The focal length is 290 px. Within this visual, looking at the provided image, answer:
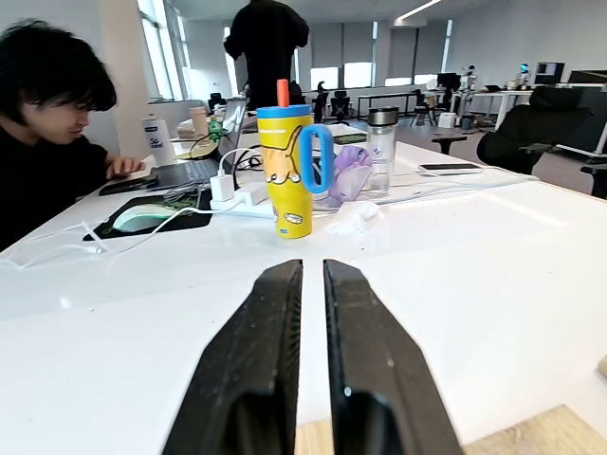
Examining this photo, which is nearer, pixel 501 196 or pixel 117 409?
pixel 117 409

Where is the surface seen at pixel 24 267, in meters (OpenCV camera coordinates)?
(-0.434, 0.030, 0.433)

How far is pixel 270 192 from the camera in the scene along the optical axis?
0.435 meters

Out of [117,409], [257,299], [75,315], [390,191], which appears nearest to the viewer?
[257,299]

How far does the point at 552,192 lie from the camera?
53.7cm

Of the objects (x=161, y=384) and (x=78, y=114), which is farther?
(x=78, y=114)

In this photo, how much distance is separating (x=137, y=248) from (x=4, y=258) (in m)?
0.223

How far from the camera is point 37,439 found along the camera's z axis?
20.5 centimetres

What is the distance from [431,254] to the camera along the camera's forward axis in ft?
1.269

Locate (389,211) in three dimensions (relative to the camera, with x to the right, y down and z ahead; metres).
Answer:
(0.145, -0.065, 0.520)

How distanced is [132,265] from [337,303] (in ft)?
1.423

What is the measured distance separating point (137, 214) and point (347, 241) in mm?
408

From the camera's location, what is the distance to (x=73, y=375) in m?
0.253

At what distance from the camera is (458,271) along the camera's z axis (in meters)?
0.348

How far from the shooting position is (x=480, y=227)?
43.9 cm

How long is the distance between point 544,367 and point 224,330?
0.277m

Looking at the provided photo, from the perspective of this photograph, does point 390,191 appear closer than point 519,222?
No

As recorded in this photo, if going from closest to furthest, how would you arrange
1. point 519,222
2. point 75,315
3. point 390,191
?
1. point 75,315
2. point 519,222
3. point 390,191

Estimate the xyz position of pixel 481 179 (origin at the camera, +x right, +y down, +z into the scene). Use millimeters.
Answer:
(377, -150, 631)

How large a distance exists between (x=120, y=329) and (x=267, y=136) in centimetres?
29.3

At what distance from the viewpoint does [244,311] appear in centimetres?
6.8

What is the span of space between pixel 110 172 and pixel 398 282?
0.930 meters

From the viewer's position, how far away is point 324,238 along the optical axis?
1.472 ft
